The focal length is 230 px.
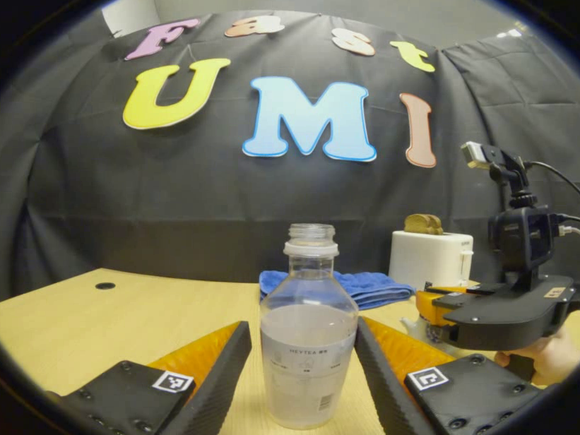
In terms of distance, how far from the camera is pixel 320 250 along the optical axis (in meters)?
0.132

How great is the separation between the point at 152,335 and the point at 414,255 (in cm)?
56.7

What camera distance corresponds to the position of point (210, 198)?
545mm

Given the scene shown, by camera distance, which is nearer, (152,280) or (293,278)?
(293,278)

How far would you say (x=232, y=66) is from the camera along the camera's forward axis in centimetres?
57.0

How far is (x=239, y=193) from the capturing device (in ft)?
1.802

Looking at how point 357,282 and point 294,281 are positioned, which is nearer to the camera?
point 294,281

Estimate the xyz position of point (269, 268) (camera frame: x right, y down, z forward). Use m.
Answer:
(-0.052, 0.146, 0.552)

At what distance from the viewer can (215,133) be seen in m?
0.550

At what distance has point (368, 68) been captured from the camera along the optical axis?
23.94 inches

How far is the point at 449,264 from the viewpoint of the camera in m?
0.379

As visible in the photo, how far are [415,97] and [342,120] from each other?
35.5 cm

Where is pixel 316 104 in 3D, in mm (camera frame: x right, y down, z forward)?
(75, -373, 574)

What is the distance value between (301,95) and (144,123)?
0.488 metres

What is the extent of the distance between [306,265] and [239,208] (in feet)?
1.447

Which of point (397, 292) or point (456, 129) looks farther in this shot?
point (456, 129)

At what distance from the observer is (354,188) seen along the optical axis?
1.883 feet
